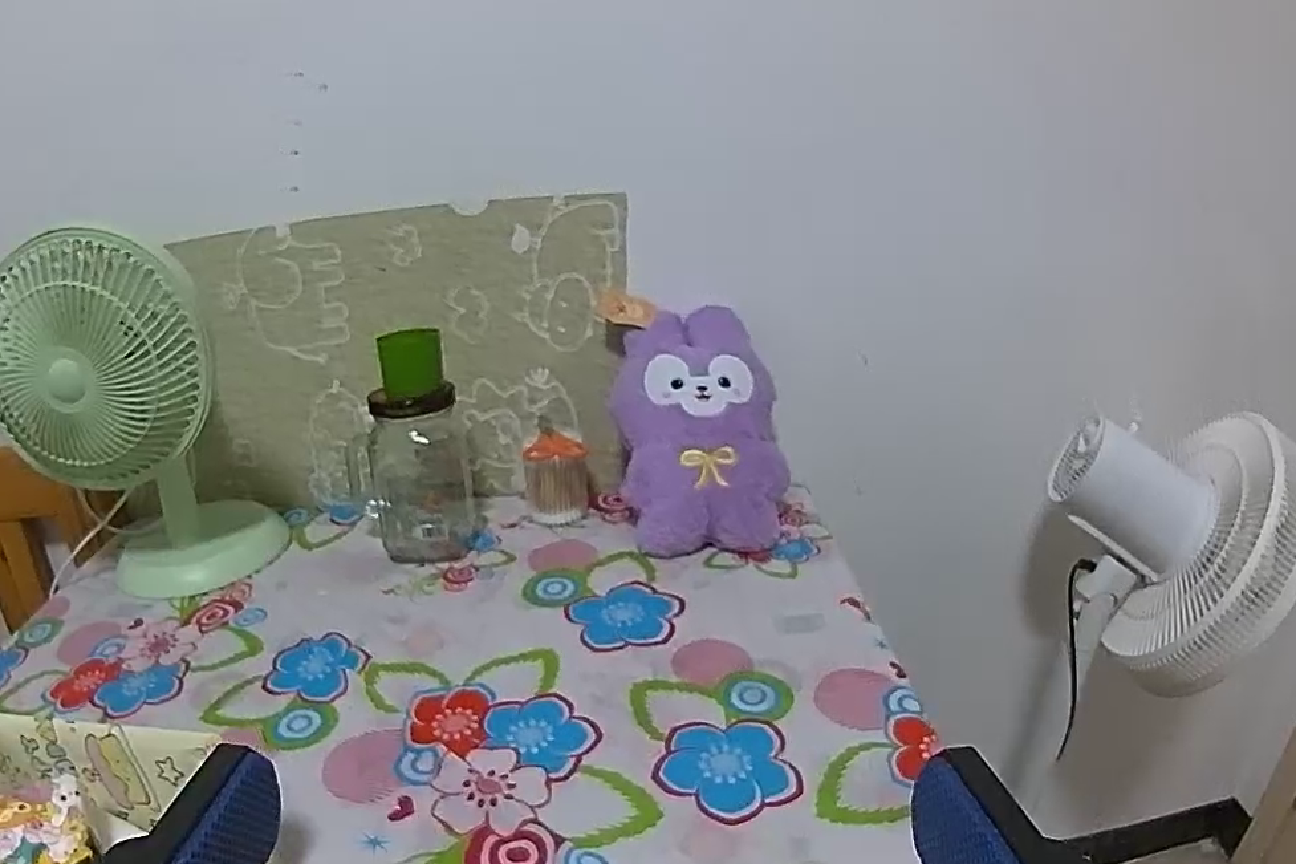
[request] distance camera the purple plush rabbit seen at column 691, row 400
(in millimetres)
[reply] 657 millimetres
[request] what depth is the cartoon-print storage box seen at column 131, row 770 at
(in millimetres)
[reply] 320 millimetres
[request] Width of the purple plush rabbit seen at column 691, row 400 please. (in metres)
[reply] 0.122 metres
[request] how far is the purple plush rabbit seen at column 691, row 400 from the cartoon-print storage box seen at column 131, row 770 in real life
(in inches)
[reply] 19.4 inches
